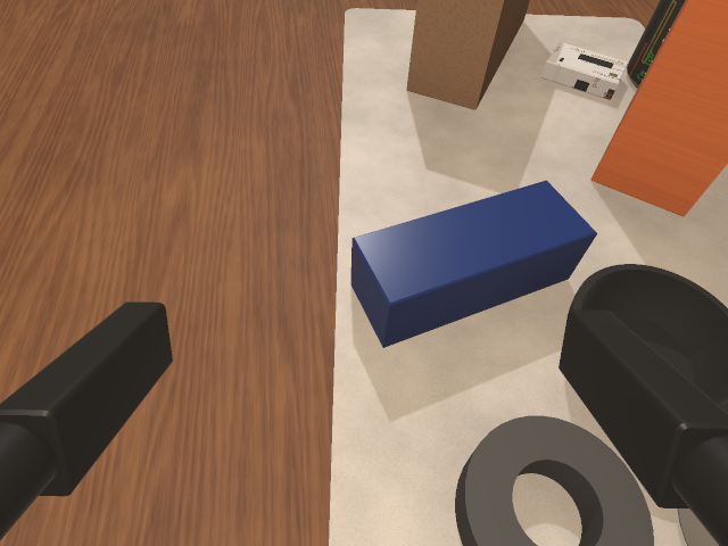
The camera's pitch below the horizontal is 53°.
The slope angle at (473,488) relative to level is 0°.
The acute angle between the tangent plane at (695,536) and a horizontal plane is 90°.
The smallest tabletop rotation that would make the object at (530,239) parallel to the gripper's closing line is 24°.
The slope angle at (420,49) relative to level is 90°.
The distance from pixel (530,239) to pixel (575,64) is 8.7 inches.
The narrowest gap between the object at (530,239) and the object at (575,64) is 6.5 inches.
